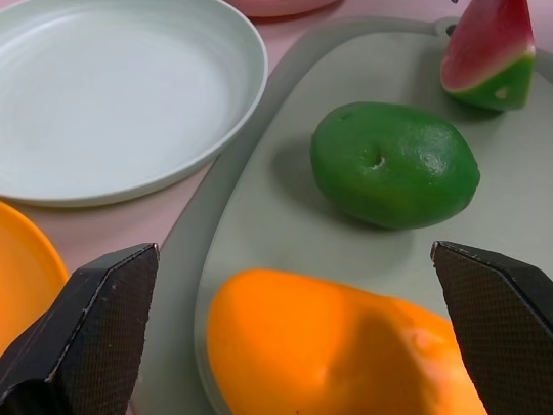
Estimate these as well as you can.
Depth reading at pixel x=221, y=326 in inches? Roughly is fine.
4 in.
Estimate the distance from the camera to pixel x=362, y=60. (Unit: inches) Roughly is fine.
10 in.
Find the depth of pixel x=295, y=88. (Unit: inches) Roughly is fine.
10 in.
